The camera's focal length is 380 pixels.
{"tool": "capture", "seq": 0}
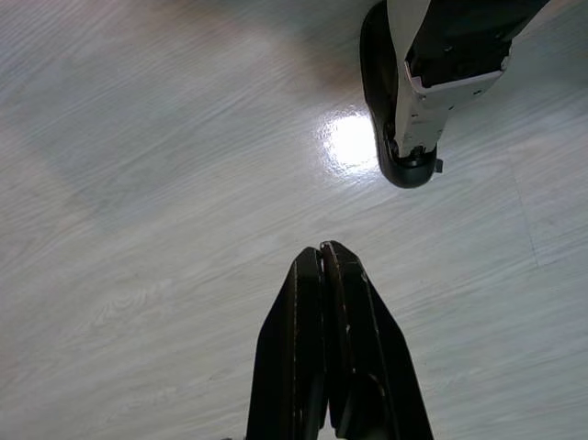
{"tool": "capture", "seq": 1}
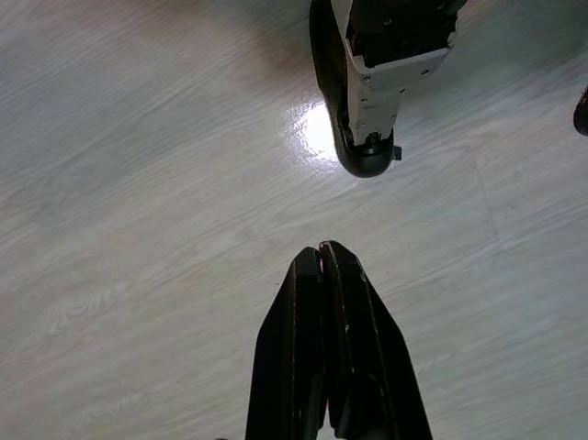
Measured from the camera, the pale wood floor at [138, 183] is 441 mm away.
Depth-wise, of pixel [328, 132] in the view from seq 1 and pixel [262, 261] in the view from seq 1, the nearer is pixel [328, 132] in the view from seq 1.
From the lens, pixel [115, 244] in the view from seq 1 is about 473 mm away.
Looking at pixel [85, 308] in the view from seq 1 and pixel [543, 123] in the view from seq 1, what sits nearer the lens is pixel [543, 123] in the view from seq 1.
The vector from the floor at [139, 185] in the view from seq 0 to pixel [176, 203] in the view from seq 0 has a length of 51 mm.
